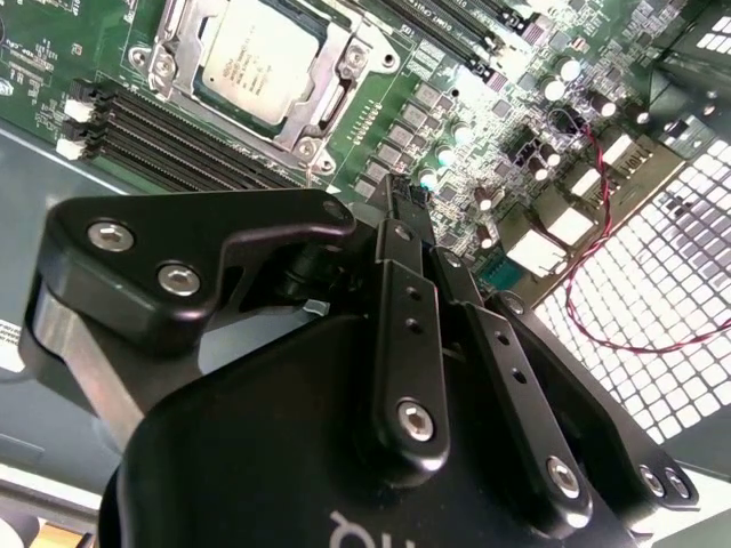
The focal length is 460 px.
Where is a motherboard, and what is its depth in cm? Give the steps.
Position in the image: (468, 99)
Edges: (53, 144), (652, 144)
Size in pixels = 652 - 53 = 599 px
Physical size ≈ 26.9 cm
Depth = focal length · physical size / size in pixels = 460 · 26.9 / 599 = 20.7 cm
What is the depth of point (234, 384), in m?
0.067
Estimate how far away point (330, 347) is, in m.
0.083
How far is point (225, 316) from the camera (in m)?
0.096
